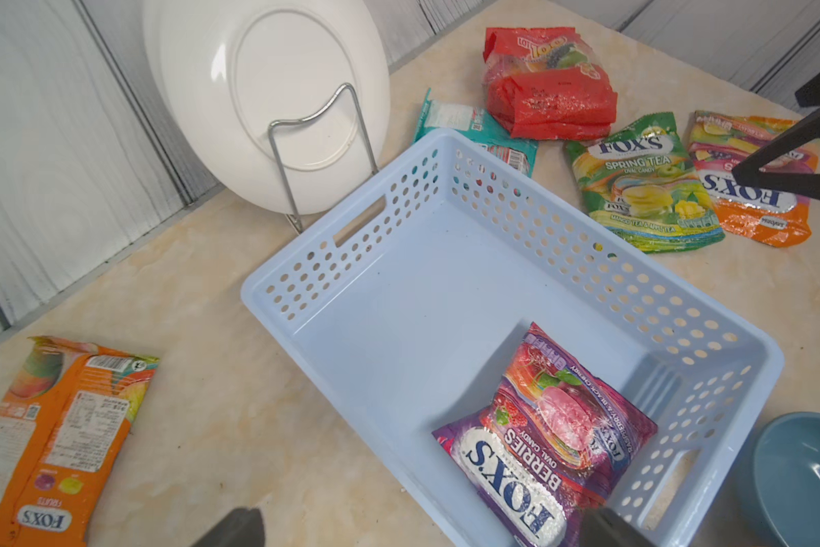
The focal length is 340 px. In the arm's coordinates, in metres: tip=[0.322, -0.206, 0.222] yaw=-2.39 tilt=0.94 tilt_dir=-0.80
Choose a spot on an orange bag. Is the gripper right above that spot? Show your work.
Orange bag: pixel (18, 505)
Spot straight below the gripper: (418, 510)
Error right in the image: about -0.320 m
Error up in the image: about 0.005 m
Image right, in the arm's axes = (cos(yaw), sin(yaw)) = (cos(-2.39), sin(-2.39)) = (-0.731, -0.683)
Image up, in the arm's axes = (-sin(yaw), cos(yaw)) = (0.683, -0.731)
Move = error right * image right + error up * image up = -0.320 * (-0.731, -0.683) + 0.005 * (0.683, -0.731) = (0.237, 0.215) m
New position = tip + move = (0.322, -0.206) + (0.237, 0.215) = (0.559, 0.009) m
Length of the move = sqrt(0.237^2 + 0.215^2) = 0.320 m
Lined up (within 0.02 m)? 0.320 >= 0.02, so no
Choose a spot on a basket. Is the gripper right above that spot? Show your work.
Basket: pixel (400, 299)
Spot straight below the gripper: (418, 510)
Error right in the image: about -0.015 m
Error up in the image: about 0.178 m
Image right, in the arm's axes = (cos(yaw), sin(yaw)) = (cos(-2.39), sin(-2.39)) = (-0.731, -0.683)
Image up, in the arm's axes = (-sin(yaw), cos(yaw)) = (0.683, -0.731)
Move = error right * image right + error up * image up = -0.015 * (-0.731, -0.683) + 0.178 * (0.683, -0.731) = (0.133, -0.120) m
New position = tip + move = (0.322, -0.206) + (0.133, -0.120) = (0.455, -0.326) m
Length of the move = sqrt(0.133^2 + (-0.120)^2) = 0.179 m
Lined up (within 0.02 m)? 0.179 >= 0.02, so no
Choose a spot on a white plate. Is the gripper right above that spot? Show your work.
White plate: pixel (257, 58)
Spot straight below the gripper: (418, 510)
Error right in the image: about -0.117 m
Error up in the image: about 0.291 m
Image right, in the arm's axes = (cos(yaw), sin(yaw)) = (cos(-2.39), sin(-2.39)) = (-0.731, -0.683)
Image up, in the arm's axes = (-sin(yaw), cos(yaw)) = (0.683, -0.731)
Move = error right * image right + error up * image up = -0.117 * (-0.731, -0.683) + 0.291 * (0.683, -0.731) = (0.284, -0.133) m
New position = tip + move = (0.322, -0.206) + (0.284, -0.133) = (0.606, -0.339) m
Length of the move = sqrt(0.284^2 + (-0.133)^2) = 0.314 m
Lined up (within 0.02 m)? 0.314 >= 0.02, so no
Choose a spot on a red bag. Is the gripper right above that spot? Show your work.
Red bag: pixel (550, 92)
Spot straight below the gripper: (418, 510)
Error right in the image: about 0.159 m
Error up in the image: about 0.395 m
Image right, in the arm's axes = (cos(yaw), sin(yaw)) = (cos(-2.39), sin(-2.39)) = (-0.731, -0.683)
Image up, in the arm's axes = (-sin(yaw), cos(yaw)) = (0.683, -0.731)
Move = error right * image right + error up * image up = 0.159 * (-0.731, -0.683) + 0.395 * (0.683, -0.731) = (0.154, -0.397) m
New position = tip + move = (0.322, -0.206) + (0.154, -0.397) = (0.476, -0.603) m
Length of the move = sqrt(0.154^2 + (-0.397)^2) = 0.426 m
Lined up (within 0.02 m)? 0.426 >= 0.02, so no
